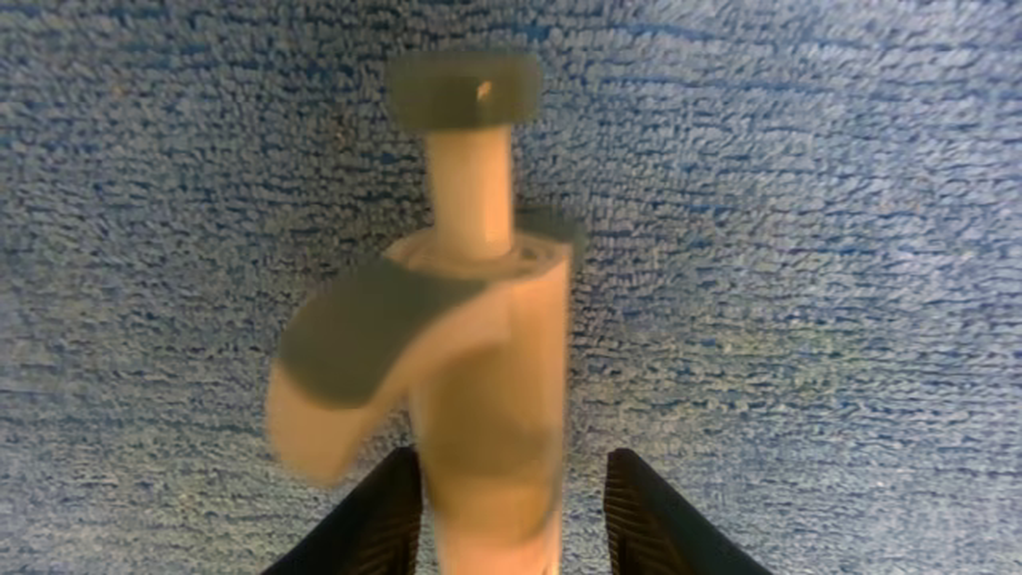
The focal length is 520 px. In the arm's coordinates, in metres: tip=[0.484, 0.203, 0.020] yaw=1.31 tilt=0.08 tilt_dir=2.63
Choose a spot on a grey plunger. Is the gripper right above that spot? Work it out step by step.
Grey plunger: pixel (465, 88)
Where the gripper would land: (501, 479)
Error right in the image ≈ -0.006 m
Error up in the image ≈ 0.068 m
Image right, in the arm's axes = (cos(yaw), sin(yaw)) = (cos(1.31), sin(1.31)) = (0.258, 0.966)
Image up, in the arm's axes = (-sin(yaw), cos(yaw)) = (-0.966, 0.258)
Move = error right · image right + error up · image up = -0.006 · (0.258, 0.966) + 0.068 · (-0.966, 0.258) = (-0.067, 0.012) m
New position = tip + move = (0.484, 0.203) + (-0.067, 0.012) = (0.417, 0.215) m
Length of the move = √((-0.067)² + 0.012²) = 0.068 m
Lined up (within 0.02 m)? 0.068 ≥ 0.02, so no
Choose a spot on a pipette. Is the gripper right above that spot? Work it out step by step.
Pipette: pixel (486, 398)
Where the gripper would land: (501, 479)
Error right in the image ≈ -0.003 m
Error up in the image ≈ 0.018 m
Image right, in the arm's axes = (cos(yaw), sin(yaw)) = (cos(1.31), sin(1.31)) = (0.258, 0.966)
Image up, in the arm's axes = (-sin(yaw), cos(yaw)) = (-0.966, 0.258)
Move = error right · image right + error up · image up = -0.003 · (0.258, 0.966) + 0.018 · (-0.966, 0.258) = (-0.018, 0.002) m
New position = tip + move = (0.484, 0.203) + (-0.018, 0.002) = (0.466, 0.205) m
Length of the move = √((-0.018)² + 0.002²) = 0.018 m
Lined up (within 0.02 m)? 0.018 < 0.02, so yes
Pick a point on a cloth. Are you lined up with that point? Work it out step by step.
Cloth: pixel (831, 240)
Where the gripper would land: (501, 479)
Error right in the image ≈ 0.064 m
Error up in the image ≈ 0.039 m
Image right, in the arm's axes = (cos(yaw), sin(yaw)) = (cos(1.31), sin(1.31)) = (0.258, 0.966)
Image up, in the arm's axes = (-sin(yaw), cos(yaw)) = (-0.966, 0.258)
Move = error right · image right + error up · image up = 0.064 · (0.258, 0.966) + 0.039 · (-0.966, 0.258) = (-0.021, 0.072) m
New position = tip + move = (0.484, 0.203) + (-0.021, 0.072) = (0.463, 0.275) m
Length of the move = √((-0.021)² + 0.072²) = 0.075 m
Lined up (within 0.02 m)? 0.075 ≥ 0.02, so no
